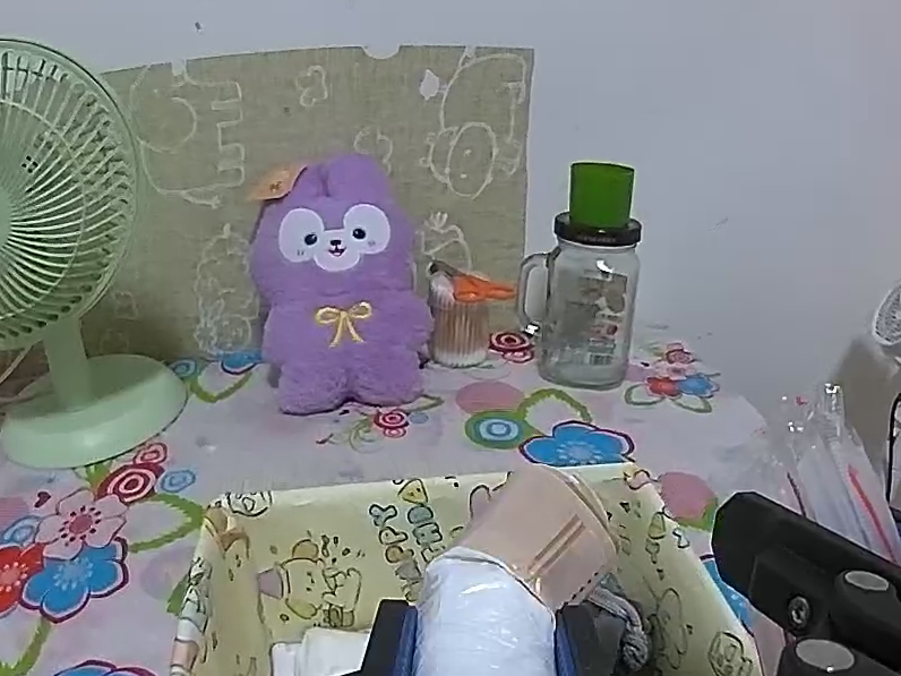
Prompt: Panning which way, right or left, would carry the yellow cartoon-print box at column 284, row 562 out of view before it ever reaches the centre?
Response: right

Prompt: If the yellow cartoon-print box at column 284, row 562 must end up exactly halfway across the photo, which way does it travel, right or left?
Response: right

